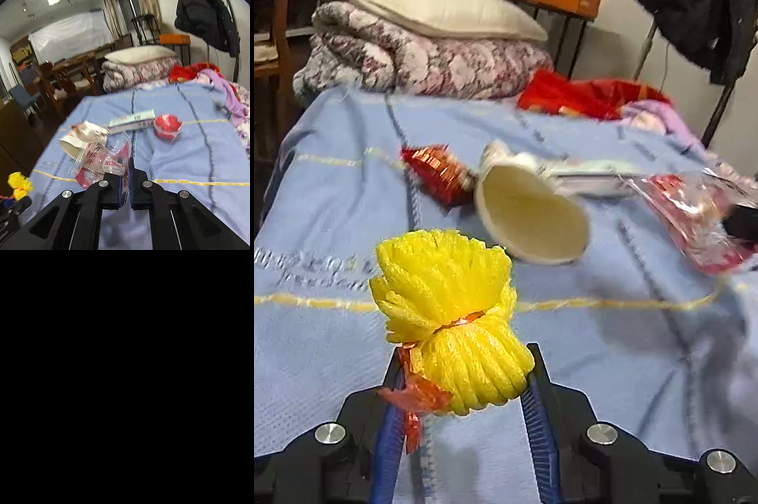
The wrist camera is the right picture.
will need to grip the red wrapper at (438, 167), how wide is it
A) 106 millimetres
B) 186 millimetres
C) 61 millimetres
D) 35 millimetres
D) 35 millimetres
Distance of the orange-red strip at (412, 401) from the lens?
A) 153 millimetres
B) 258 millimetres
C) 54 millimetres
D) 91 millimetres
D) 91 millimetres
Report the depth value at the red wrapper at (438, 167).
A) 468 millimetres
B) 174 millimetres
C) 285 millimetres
C) 285 millimetres
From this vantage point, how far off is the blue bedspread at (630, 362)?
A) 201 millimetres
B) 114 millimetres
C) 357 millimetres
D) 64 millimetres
A) 201 millimetres
